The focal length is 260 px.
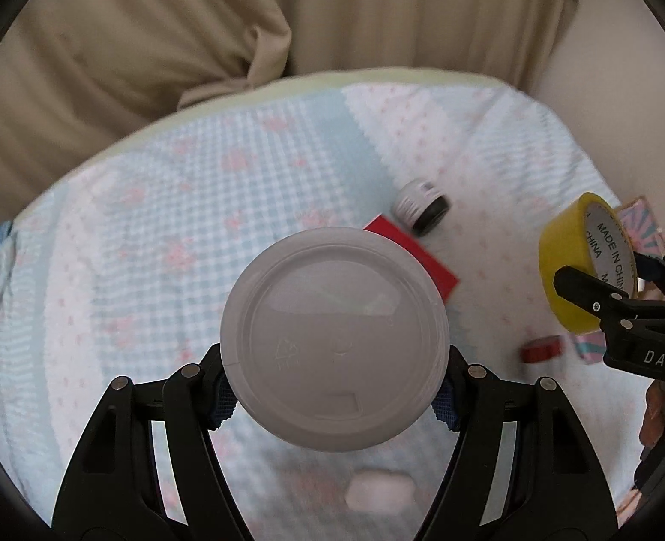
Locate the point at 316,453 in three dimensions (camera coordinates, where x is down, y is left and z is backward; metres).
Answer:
(0.160, 0.014, -0.189)

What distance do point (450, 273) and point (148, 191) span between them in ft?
1.316

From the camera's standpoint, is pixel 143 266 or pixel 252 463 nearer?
pixel 252 463

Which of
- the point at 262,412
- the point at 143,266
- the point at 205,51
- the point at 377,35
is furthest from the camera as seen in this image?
the point at 377,35

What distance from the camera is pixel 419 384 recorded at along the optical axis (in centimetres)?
6.8

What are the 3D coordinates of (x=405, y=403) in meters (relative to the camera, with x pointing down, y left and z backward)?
(0.039, -0.021, -0.067)

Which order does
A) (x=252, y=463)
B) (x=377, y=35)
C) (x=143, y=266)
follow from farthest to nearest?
(x=377, y=35) > (x=143, y=266) > (x=252, y=463)

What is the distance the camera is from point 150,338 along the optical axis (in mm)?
223

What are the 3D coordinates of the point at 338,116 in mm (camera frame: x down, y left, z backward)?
(-239, -9, -360)

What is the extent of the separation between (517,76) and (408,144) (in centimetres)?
70.2

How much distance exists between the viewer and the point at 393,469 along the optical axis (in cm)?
18.2

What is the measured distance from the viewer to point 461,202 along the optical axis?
29.8 centimetres

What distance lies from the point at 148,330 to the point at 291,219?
0.666 ft

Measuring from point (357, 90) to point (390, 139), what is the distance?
0.459 ft

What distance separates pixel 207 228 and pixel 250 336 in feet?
0.812

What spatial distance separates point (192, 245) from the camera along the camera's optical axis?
0.269 meters

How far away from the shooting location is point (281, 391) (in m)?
0.068

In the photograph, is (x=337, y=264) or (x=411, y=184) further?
(x=411, y=184)

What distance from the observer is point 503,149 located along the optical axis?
34.5 centimetres

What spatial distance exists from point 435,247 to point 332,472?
0.818ft

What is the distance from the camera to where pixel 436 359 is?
0.070 meters

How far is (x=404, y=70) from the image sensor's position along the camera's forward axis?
46.7 cm

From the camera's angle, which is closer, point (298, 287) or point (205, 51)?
point (298, 287)
